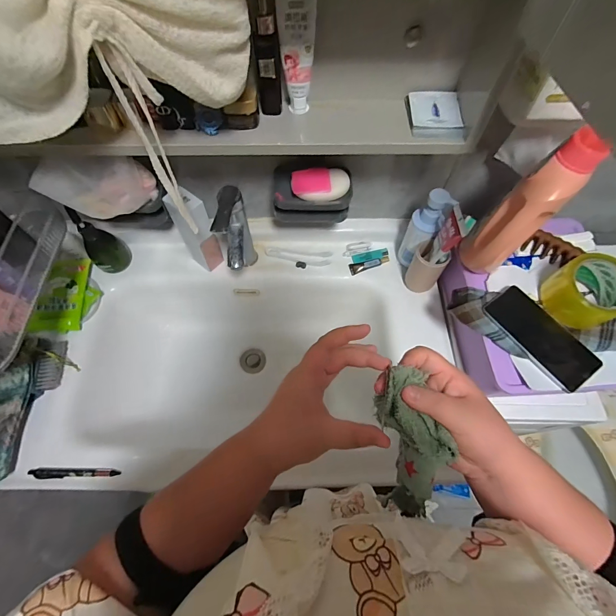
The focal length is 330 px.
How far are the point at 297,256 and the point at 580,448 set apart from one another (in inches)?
40.54

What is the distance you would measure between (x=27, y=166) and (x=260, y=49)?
35.9 centimetres

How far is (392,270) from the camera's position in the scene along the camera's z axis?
0.690 meters

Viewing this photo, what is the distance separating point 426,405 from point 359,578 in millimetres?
123

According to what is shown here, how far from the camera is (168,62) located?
29.1 centimetres

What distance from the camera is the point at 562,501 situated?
262mm

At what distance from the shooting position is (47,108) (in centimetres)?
33.3

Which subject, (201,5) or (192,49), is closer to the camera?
(201,5)

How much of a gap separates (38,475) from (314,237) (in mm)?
632

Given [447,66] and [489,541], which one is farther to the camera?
[447,66]

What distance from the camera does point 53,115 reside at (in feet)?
1.111

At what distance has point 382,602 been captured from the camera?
181mm

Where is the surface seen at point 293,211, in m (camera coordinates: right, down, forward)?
(-0.026, -0.164, 0.560)

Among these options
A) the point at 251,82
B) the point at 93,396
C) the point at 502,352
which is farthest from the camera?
the point at 93,396

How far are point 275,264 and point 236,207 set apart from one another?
16.6 cm

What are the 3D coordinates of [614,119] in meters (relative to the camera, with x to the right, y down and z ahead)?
(0.209, -0.128, 0.223)

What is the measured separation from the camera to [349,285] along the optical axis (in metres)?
0.687

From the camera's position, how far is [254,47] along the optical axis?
379 mm

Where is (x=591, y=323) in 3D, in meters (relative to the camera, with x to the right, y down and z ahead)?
(0.428, 0.023, 0.495)

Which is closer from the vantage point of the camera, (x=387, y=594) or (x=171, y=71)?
(x=387, y=594)

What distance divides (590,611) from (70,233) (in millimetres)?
823

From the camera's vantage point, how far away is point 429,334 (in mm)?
635

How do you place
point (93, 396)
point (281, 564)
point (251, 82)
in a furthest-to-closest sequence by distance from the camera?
point (93, 396)
point (251, 82)
point (281, 564)
